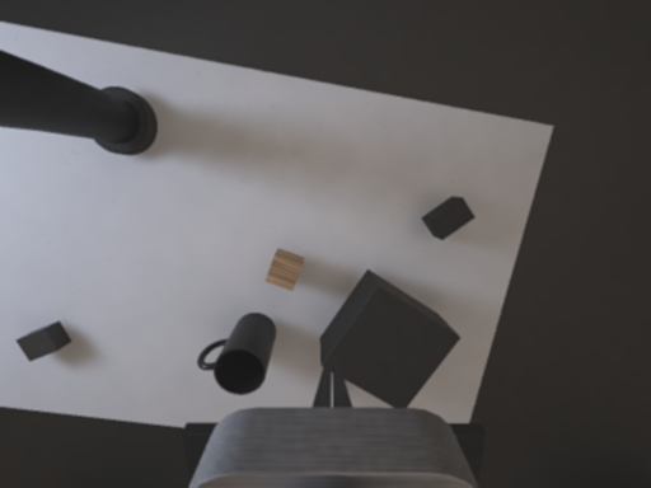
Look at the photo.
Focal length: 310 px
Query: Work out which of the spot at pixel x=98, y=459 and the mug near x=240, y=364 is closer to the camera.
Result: It looks like the mug near x=240, y=364 is nearer.
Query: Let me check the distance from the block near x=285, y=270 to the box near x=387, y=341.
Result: Roughly 17.5 centimetres in a straight line.
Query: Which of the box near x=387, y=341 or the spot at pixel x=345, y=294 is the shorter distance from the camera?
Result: The closer one is the box near x=387, y=341.
